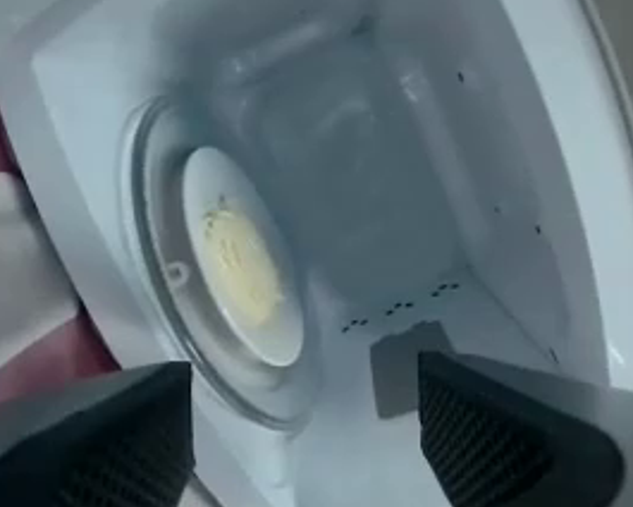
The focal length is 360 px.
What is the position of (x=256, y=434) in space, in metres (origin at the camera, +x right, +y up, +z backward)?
(-0.032, -0.101, -0.195)

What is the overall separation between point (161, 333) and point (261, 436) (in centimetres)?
9.1

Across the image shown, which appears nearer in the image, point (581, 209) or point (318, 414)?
point (581, 209)

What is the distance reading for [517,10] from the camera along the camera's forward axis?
0.10 meters

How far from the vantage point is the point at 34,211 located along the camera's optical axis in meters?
0.15

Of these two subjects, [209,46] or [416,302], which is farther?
[416,302]

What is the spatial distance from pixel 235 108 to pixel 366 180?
158 millimetres

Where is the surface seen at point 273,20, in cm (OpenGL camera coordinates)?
(-3.3, 18.2, -24.3)

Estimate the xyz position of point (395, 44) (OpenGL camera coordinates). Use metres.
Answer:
(0.073, 0.185, -0.284)

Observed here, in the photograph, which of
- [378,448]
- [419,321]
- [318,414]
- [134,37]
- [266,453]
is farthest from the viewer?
[419,321]

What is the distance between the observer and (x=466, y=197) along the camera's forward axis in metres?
0.33

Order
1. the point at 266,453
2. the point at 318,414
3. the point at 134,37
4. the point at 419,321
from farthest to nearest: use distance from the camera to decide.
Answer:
the point at 419,321
the point at 318,414
the point at 266,453
the point at 134,37

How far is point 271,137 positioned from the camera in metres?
0.37

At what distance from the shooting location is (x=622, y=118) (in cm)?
10.5

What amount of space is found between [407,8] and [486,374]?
231mm

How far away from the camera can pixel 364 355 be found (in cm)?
33.2

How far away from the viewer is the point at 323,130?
35.9 cm

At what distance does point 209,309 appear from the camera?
0.614 ft

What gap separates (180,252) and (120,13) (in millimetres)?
118

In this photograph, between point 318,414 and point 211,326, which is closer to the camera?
point 211,326

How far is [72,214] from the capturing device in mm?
130

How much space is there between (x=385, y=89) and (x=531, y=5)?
0.828ft

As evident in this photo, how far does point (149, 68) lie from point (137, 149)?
69 mm
